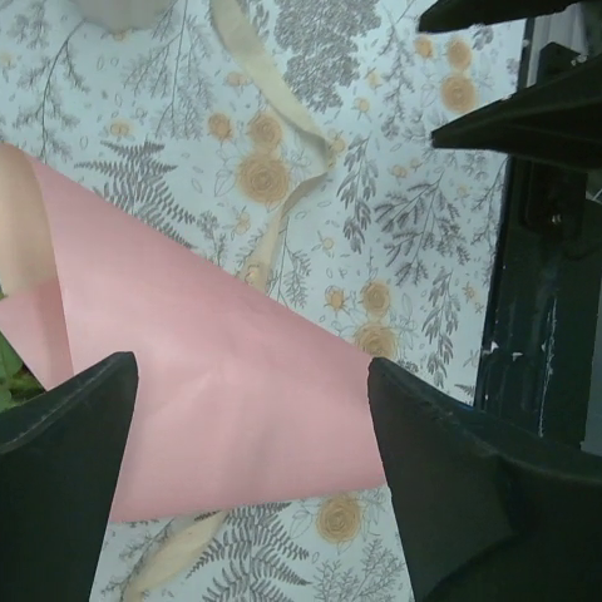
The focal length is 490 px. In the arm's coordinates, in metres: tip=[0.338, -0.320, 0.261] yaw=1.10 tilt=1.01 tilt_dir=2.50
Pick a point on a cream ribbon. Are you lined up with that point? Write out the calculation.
Cream ribbon: pixel (179, 552)
Spot straight below the gripper: (185, 362)
Offset right in the picture ≈ 0.009 m
Offset up in the picture ≈ -0.141 m
Picture right, in the arm's axes = (cos(yaw), sin(yaw)) = (cos(1.10), sin(1.10)) = (0.454, 0.891)
Picture up, in the arm's axes = (-sin(yaw), cos(yaw)) = (-0.891, 0.454)
Move = offset right · picture right + offset up · picture up = 0.009 · (0.454, 0.891) + (-0.141) · (-0.891, 0.454) = (0.130, -0.056) m
New position = tip + move = (0.338, -0.320) + (0.130, -0.056) = (0.468, -0.376) m
Distance to move = √(0.130² + (-0.056)²) = 0.142 m
Lined up (within 0.02 m)? 0.142 ≥ 0.02, so no
